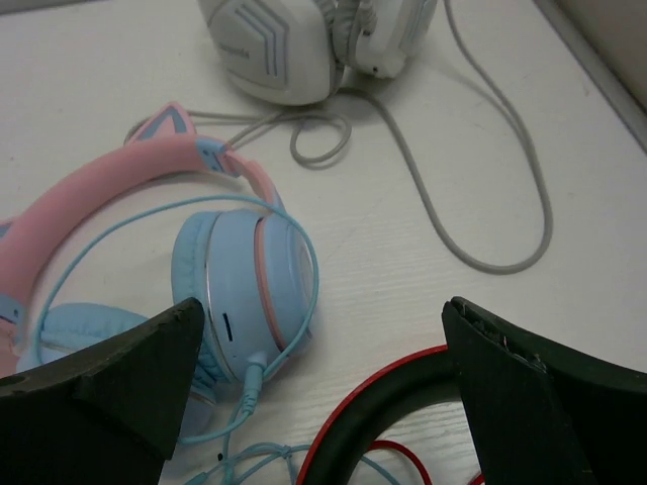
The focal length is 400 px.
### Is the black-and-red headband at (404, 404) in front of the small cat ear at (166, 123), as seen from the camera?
Yes

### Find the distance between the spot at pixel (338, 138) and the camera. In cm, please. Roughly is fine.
Approximately 29 centimetres.

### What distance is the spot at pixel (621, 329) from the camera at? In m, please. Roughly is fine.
It's 0.21 metres away.

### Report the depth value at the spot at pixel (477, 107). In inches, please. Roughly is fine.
Approximately 12 inches.

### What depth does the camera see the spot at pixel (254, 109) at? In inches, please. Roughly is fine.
Looks like 12 inches.

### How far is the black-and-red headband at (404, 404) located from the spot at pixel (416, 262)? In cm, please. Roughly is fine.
Roughly 9 centimetres in a straight line.

